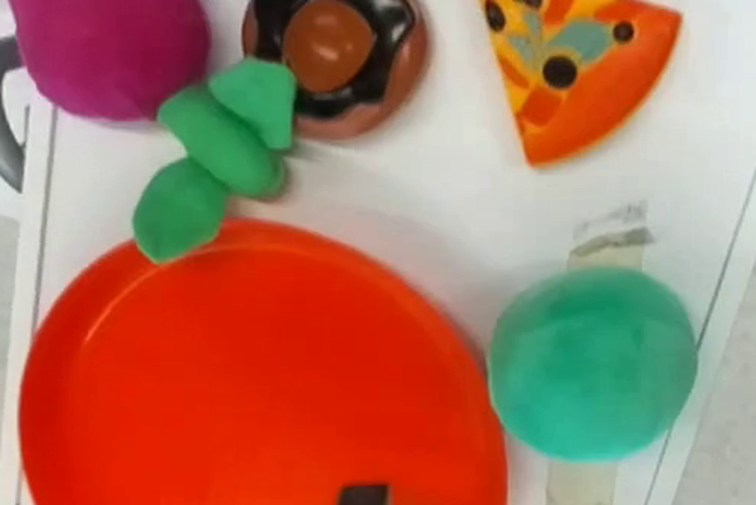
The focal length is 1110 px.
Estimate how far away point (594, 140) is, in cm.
35.3
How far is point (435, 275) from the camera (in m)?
0.393
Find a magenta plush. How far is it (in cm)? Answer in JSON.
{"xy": [114, 20], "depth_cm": 33.6}
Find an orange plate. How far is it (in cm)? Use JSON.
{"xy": [258, 402], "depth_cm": 41.5}
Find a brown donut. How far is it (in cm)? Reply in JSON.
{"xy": [337, 41], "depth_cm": 34.6}
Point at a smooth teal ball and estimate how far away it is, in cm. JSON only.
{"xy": [596, 364], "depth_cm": 33.4}
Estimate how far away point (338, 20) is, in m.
0.343
